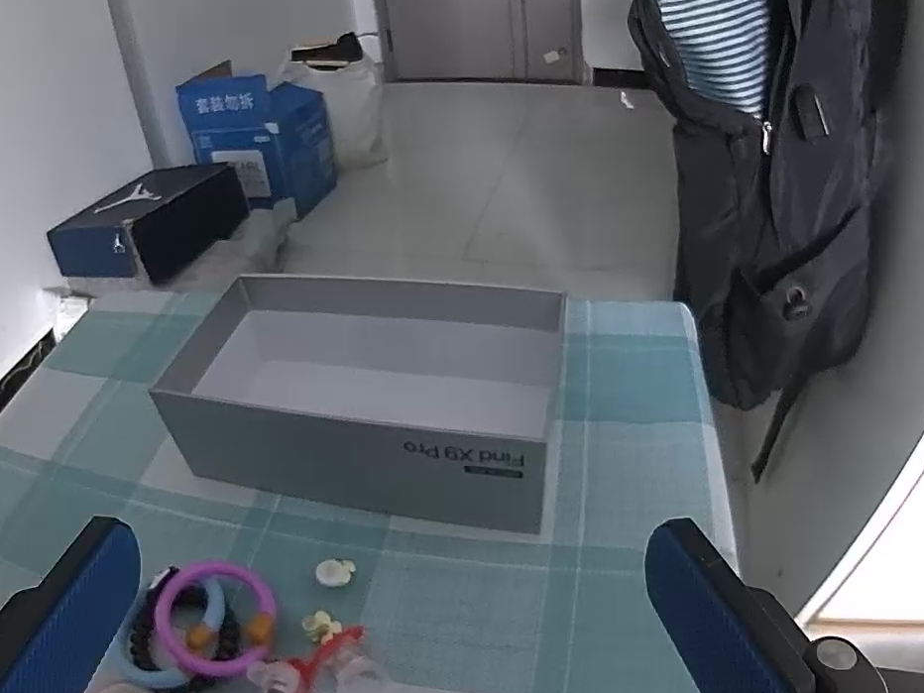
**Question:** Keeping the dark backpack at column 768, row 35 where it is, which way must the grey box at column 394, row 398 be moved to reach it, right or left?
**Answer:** Right

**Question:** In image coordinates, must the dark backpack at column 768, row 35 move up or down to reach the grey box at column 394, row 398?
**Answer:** Down

